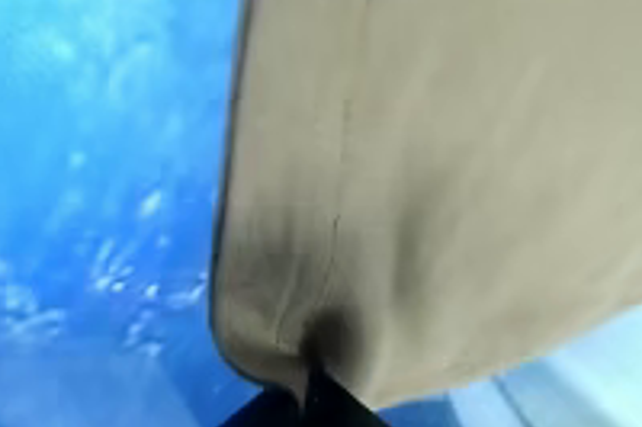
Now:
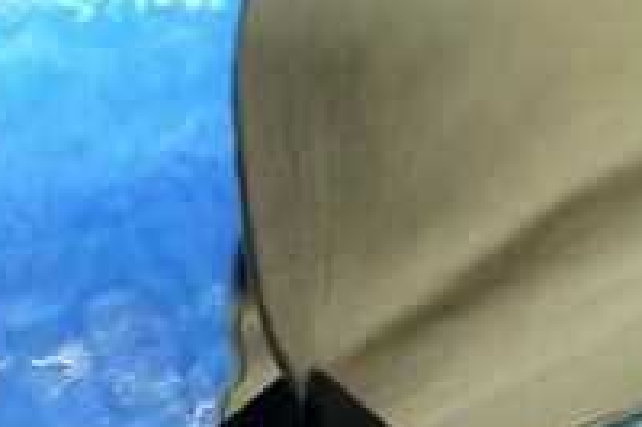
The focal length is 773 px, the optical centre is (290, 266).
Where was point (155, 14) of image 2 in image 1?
out of view
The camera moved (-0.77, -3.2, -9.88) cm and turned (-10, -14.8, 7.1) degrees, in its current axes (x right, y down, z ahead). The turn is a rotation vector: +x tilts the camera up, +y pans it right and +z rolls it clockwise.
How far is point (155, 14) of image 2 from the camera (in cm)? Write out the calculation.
Same point in image 1: out of view, so can't triangulate
Estimated depth: about 18.6 cm
